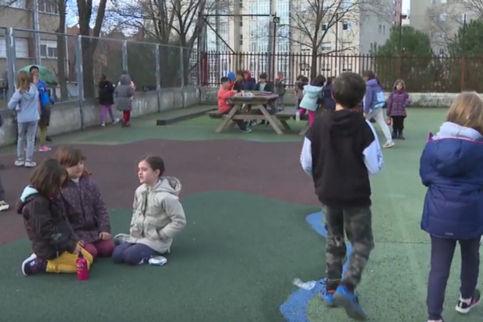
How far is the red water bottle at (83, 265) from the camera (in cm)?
433.2
